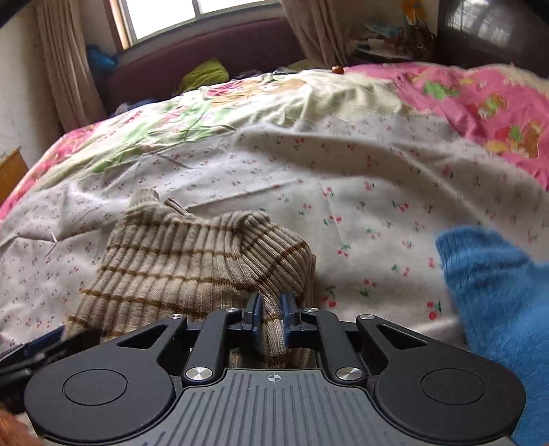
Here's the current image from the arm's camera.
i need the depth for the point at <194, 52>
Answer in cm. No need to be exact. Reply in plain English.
Roughly 144 centimetres from the viewpoint.
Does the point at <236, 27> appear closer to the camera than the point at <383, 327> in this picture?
No
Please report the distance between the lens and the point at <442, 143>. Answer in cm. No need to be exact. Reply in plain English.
Close to 32 centimetres.
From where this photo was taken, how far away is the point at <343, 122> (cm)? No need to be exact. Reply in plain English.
I'd estimate 37 centimetres.
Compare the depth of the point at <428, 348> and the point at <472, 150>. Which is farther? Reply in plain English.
The point at <472, 150> sits farther back.
